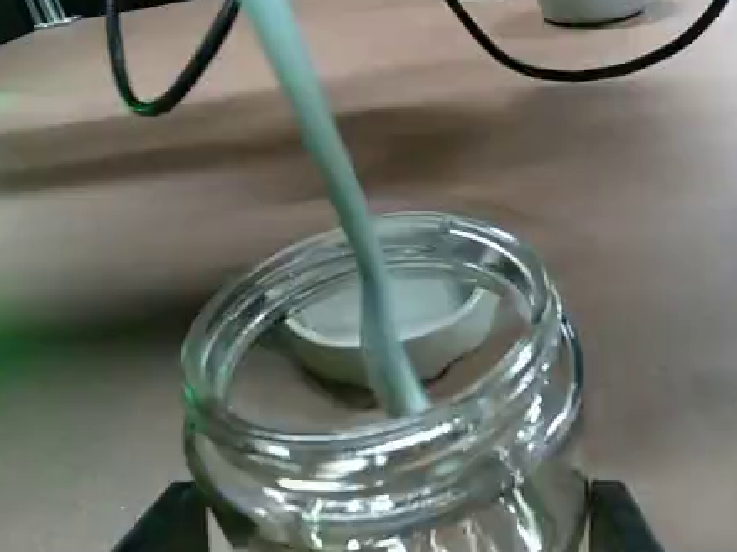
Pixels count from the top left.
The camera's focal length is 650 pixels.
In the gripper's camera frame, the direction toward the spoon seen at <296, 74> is up.
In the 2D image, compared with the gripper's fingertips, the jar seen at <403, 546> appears lower.
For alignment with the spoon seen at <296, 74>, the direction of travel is left.
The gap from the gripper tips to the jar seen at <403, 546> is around 39 millimeters.
